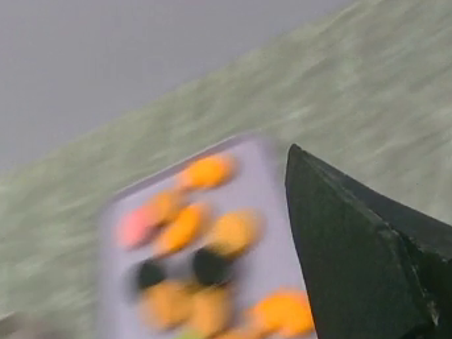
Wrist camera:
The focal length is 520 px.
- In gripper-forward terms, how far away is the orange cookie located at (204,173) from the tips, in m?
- 0.211 m
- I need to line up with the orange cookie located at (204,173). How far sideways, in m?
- 0.060 m right
